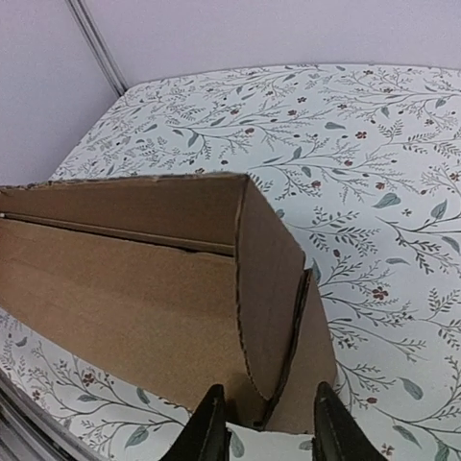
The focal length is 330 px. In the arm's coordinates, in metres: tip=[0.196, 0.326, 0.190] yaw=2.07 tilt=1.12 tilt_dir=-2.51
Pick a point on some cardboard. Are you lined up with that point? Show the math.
Cardboard: at (170, 280)
Spot straight below the gripper: (268, 397)
Error right in the picture ≈ -0.039 m
Error up in the picture ≈ 0.047 m
Picture right, in the arm's axes = (cos(yaw), sin(yaw)) = (cos(2.07), sin(2.07)) = (-0.479, 0.878)
Picture up, in the arm's axes = (-sin(yaw), cos(yaw)) = (-0.878, -0.479)
Move = error right * picture right + error up * picture up = -0.039 * (-0.479, 0.878) + 0.047 * (-0.878, -0.479) = (-0.023, -0.057) m
New position = tip + move = (0.196, 0.326) + (-0.023, -0.057) = (0.173, 0.269) m
Distance to move = sqrt((-0.023)^2 + (-0.057)^2) = 0.061 m
Lined up (within 0.02 m)? 0.061 >= 0.02, so no
